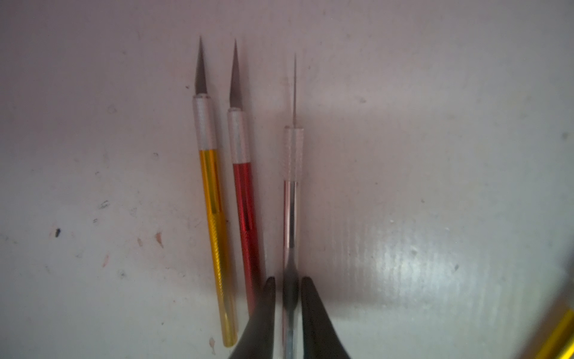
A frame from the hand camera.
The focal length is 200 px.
Estimate the distance from the camera to the red-handled knife at [247, 199]. (Unit: cm) A rough figure will do.
~9 centimeters
How much higher or lower than the tool line is the red-handled knife at [247, 199], as seen by the wrist camera in cm? A rough figure will do.
4 centimeters up
TCP to the gold-handled knife at [214, 217], side/vertical/depth components in cm? A rough figure will do.
3 centimeters to the left; 3 centimeters up; 1 centimeter forward
what depth is the silver knife at [290, 199] at
(Unit: cm) A rough figure will do.
~9 centimeters
Using the camera on my hand, how far up or down is the silver knife at [290, 199] from where I point in cm? A rough figure will do.
4 centimeters up
How far to the left or right of where the gripper is pointing is the red-handled knife at [247, 199] in cm? A rough figure will do.
2 centimeters to the left
